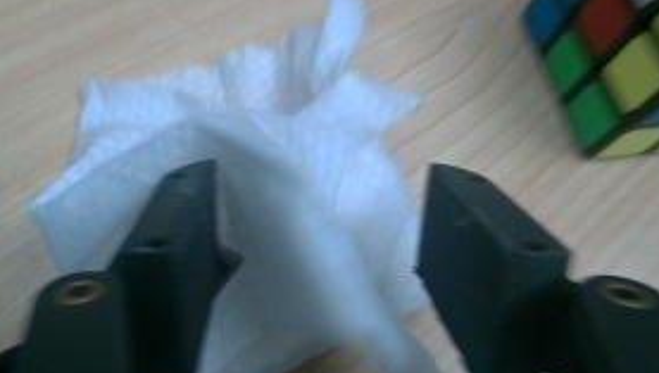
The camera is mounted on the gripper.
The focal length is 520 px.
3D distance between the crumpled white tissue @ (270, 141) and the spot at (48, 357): 5.6 cm
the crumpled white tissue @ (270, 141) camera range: 9.8 cm
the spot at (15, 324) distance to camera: 11.4 cm
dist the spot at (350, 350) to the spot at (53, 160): 9.3 cm
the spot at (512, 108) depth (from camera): 16.2 cm
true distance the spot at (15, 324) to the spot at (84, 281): 6.8 cm
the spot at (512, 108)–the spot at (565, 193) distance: 3.0 cm
